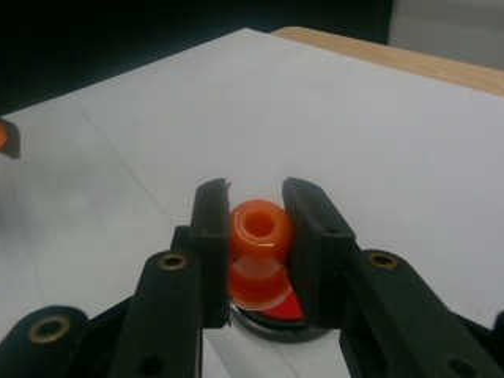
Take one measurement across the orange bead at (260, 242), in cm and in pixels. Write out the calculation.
Actual span: about 3.0 cm
Edge pixels: (259, 309), (261, 201)
Span in the image = sqrt((261 - 259)^2 + (309 - 201)^2) = 108 px
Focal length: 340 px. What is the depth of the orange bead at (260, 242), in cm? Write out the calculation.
Distance from the camera = focal length * actual span / span in the image = 340 * 3.0 / 108 = 9.4 cm
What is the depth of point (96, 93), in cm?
42.7
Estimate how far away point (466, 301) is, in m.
0.17
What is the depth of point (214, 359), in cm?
16.3
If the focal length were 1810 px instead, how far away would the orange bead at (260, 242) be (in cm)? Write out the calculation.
Distance from the camera = focal length * actual span / span in the image = 1810 * 3.0 / 108 = 50.3 cm
